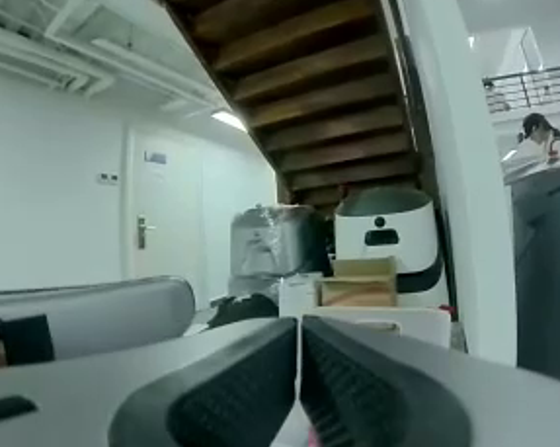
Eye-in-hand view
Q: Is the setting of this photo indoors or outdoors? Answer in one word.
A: Indoors
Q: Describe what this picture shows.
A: Behind a gripper's dark fingers, a white and dark machine, a plastic-wrapped object and some boxes sit beneath a wooden staircase, with a white door to the left and a person in a dark cap at the right.
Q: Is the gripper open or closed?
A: The gripper is closed, with its two fingertips together.
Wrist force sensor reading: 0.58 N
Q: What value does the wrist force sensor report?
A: The wrist force sensor reports 0.58 N.
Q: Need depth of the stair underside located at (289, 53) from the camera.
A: About 1.74 m.
